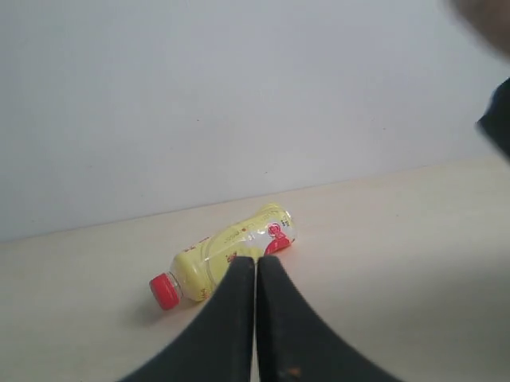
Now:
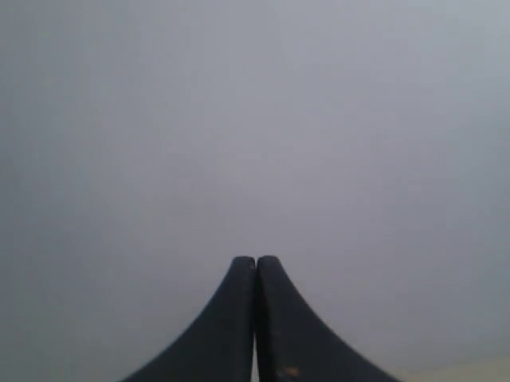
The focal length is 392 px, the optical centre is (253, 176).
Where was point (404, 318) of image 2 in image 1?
[393, 109]
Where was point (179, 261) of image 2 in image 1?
[174, 45]
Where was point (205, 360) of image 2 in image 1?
on the gripper
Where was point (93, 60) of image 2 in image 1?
out of view
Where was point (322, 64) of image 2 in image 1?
out of view
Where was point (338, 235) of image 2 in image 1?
[333, 15]
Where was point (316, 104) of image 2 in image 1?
out of view
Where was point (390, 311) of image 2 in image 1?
[379, 101]
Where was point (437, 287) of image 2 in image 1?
[429, 74]
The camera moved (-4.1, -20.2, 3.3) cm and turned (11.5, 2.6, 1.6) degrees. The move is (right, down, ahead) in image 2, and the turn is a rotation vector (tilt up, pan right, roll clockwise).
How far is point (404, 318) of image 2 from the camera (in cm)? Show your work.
In image 1: (393, 109)
Lens distortion: small
Corrected for the turn = (393, 109) rotated by (-11.5, -2.6, -1.6) degrees = (371, 185)
Parallax in y = 185 - 318 = -133 px
Pixels from centre = 185 - 176 = 9 px
Depth = (focal length * move down - pixels from centre * move ahead) / parallax = (392 * (-20.2) - 9 * 3.3) / (-133) = (-7918.4 - 29.7) / (-133) = -7948.1 / (-133) = 59.8 cm
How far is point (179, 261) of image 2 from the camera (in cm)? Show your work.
In image 1: (174, 45)
Lens distortion: small
Corrected for the turn = (174, 45) rotated by (-11.5, -2.6, -1.6) degrees = (157, 130)
Parallax in y = 130 - 261 = -131 px
Pixels from centre = 130 - 176 = -46 px
Depth = (focal length * move down - pixels from centre * move ahead) / parallax = (392 * (-20.2) - (-46) * 3.3) / (-131) = (-7918.4 - (-151.8)) / (-131) = -7766.6 / (-131) = 59.3 cm
